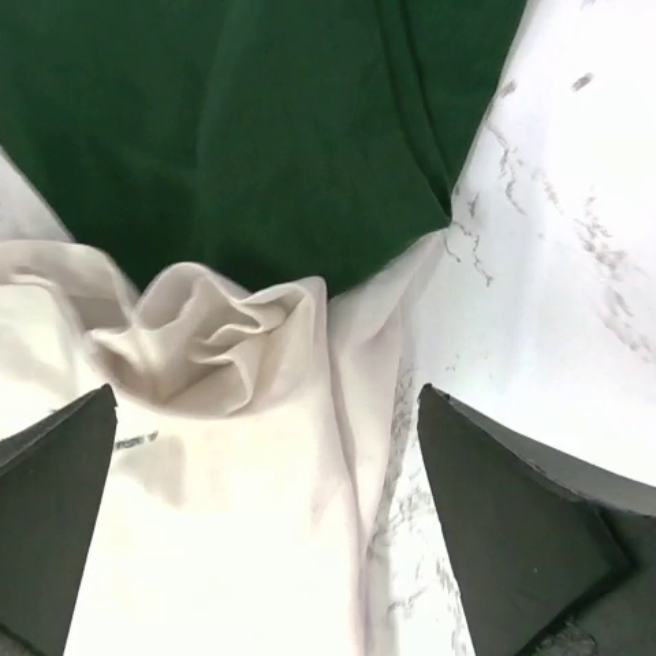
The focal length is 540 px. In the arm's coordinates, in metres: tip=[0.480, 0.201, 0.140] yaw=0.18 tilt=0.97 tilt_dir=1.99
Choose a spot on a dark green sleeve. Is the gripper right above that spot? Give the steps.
Dark green sleeve: pixel (269, 142)
Going straight down, the gripper lands at: (334, 389)
Gap right in the image ≈ -0.025 m
Gap up in the image ≈ 0.108 m
Image right, in the arm's axes = (cos(yaw), sin(yaw)) = (cos(0.18), sin(0.18)) = (0.984, 0.179)
Image up, in the arm's axes = (-sin(yaw), cos(yaw)) = (-0.179, 0.984)
Move = gap right × image right + gap up × image up = -0.025 × (0.984, 0.179) + 0.108 × (-0.179, 0.984) = (-0.044, 0.102) m
New position = tip + move = (0.480, 0.201) + (-0.044, 0.102) = (0.436, 0.303) m
Length of the move = √((-0.044)² + 0.102²) = 0.111 m
Lined up (within 0.02 m)? 0.111 ≥ 0.02, so no
